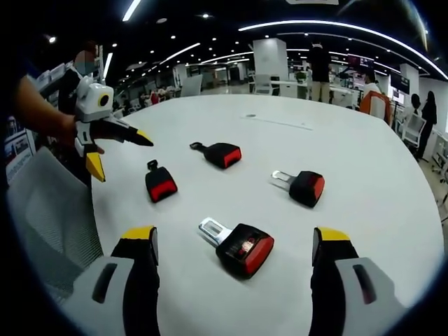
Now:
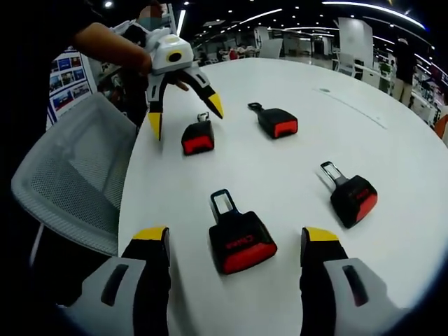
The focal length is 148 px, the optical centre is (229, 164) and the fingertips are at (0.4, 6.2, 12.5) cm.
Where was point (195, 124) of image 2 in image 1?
[151, 173]
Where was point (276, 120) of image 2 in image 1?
[224, 153]
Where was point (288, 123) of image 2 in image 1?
[233, 152]
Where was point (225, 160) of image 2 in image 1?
[191, 197]
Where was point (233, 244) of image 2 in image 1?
[243, 250]
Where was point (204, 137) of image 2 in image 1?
[167, 182]
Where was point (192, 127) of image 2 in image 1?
[150, 175]
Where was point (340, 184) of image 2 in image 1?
[292, 182]
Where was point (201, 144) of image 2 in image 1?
[166, 189]
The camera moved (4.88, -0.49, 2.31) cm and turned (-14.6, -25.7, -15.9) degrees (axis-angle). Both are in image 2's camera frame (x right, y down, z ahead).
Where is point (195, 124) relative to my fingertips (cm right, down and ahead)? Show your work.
Match in image 1: (151, 173)
Lens distortion: too large to triangulate
Estimated depth ≈ 26.8 cm
Right of the camera ≈ -6.3 cm
Down from the camera ≈ -7.4 cm
Offset = (right, down, depth) - fingertips = (-6.3, -7.4, 26.8) - (0.4, 6.2, 12.5) = (-6.7, -13.6, 14.3) cm
Would the fingertips close on that exact spot? no
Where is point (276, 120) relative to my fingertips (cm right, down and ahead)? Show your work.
Match in image 1: (224, 153)
Lens distortion: too large to triangulate
Estimated depth ≈ 22.5 cm
Right of the camera ≈ 7.6 cm
Down from the camera ≈ -7.1 cm
Offset = (right, down, depth) - fingertips = (7.6, -7.1, 22.5) - (0.4, 6.2, 12.5) = (7.2, -13.3, 10.0) cm
Would the fingertips close on that exact spot? no
